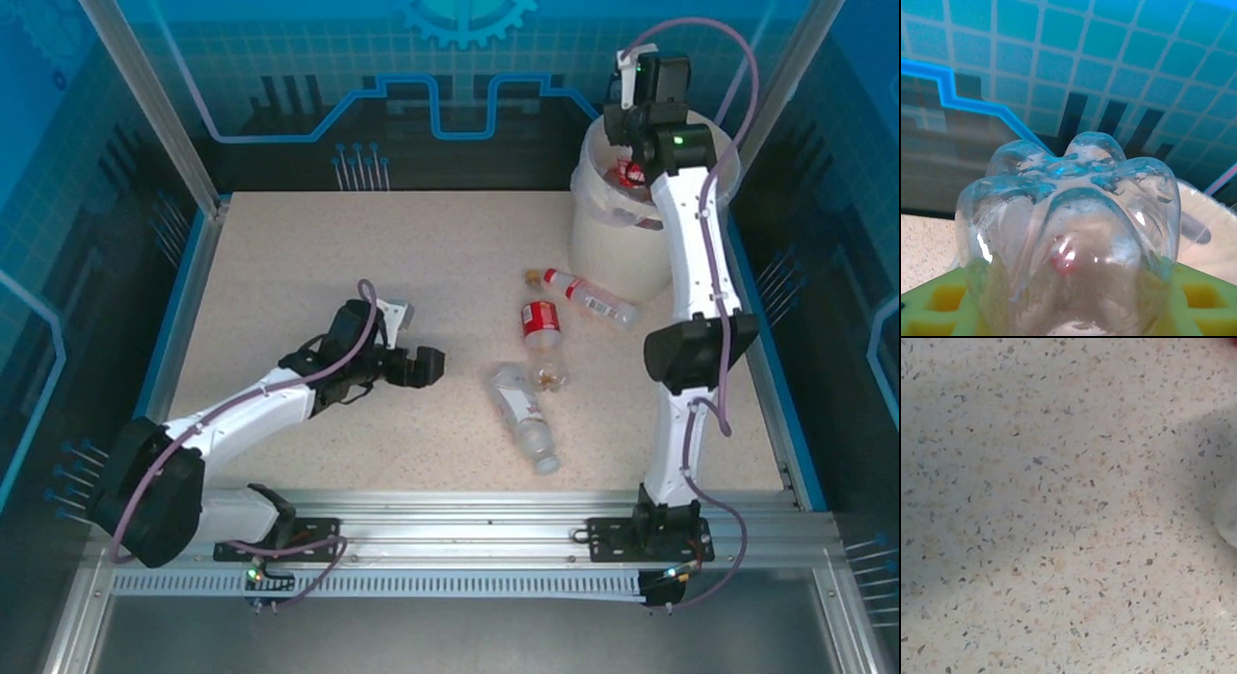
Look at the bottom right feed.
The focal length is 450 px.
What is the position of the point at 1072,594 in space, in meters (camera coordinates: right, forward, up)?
(0.002, 0.208, -0.039)

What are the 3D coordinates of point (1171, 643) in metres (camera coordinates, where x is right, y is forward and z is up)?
(0.049, 0.222, -0.065)

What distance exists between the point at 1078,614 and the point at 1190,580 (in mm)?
63

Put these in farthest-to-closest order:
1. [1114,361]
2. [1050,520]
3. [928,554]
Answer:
1. [1114,361]
2. [1050,520]
3. [928,554]

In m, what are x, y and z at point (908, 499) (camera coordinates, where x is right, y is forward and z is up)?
(-0.067, 0.189, 0.003)

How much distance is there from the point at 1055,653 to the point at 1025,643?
1.4 centimetres

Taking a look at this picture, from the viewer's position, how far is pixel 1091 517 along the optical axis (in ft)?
0.716

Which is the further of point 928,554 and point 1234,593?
point 1234,593

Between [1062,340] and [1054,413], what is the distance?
4.2 centimetres

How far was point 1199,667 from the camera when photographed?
8.88 inches

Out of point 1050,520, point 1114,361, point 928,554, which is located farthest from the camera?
point 1114,361

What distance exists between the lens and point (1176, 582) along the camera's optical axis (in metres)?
0.229

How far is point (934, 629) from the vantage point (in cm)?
18.4

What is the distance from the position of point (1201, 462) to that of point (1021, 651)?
5.40 inches

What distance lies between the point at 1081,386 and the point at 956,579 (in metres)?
0.113

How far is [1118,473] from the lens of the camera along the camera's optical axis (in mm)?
229

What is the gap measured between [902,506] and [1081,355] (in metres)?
0.119

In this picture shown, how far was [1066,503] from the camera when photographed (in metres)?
0.215

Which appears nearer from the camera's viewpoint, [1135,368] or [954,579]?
[954,579]

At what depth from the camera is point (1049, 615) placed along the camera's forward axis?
202mm

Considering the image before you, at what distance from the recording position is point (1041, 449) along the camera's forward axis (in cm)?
21.5

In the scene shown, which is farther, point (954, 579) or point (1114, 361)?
point (1114, 361)

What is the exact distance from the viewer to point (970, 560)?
0.636 ft
